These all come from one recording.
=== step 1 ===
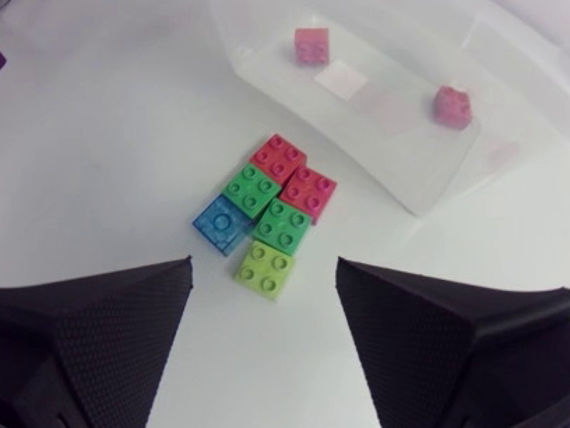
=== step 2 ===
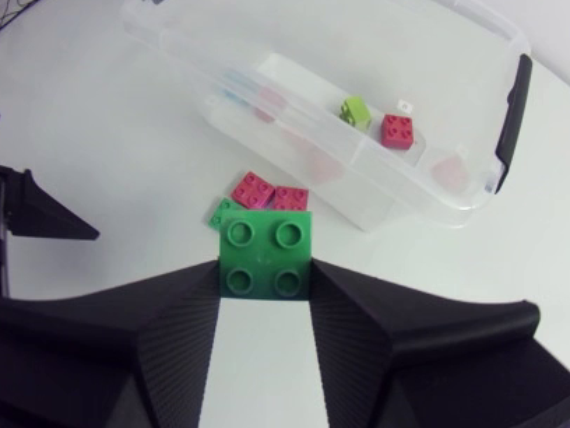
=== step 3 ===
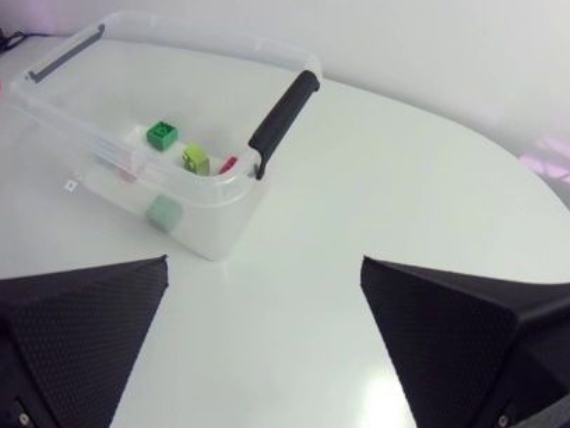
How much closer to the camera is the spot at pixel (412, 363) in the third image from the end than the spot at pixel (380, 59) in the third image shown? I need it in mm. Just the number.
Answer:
446
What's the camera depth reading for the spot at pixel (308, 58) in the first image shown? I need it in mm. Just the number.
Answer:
273
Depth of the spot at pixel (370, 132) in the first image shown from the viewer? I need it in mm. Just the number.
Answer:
265
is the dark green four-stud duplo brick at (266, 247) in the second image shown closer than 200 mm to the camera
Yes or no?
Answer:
Yes
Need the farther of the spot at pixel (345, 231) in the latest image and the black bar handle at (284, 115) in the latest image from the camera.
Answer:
spot at pixel (345, 231) in the latest image
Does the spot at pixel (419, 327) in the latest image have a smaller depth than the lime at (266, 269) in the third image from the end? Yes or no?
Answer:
Yes
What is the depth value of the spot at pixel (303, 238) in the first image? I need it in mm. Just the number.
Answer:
236
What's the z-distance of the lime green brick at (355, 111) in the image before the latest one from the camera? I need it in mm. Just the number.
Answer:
312
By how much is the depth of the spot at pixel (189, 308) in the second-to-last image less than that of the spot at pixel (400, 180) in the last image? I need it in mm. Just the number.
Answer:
375
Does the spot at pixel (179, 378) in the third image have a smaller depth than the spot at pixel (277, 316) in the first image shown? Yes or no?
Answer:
No
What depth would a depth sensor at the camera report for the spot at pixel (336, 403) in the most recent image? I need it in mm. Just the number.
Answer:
276
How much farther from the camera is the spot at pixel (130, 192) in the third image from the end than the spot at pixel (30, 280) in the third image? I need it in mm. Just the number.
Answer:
199
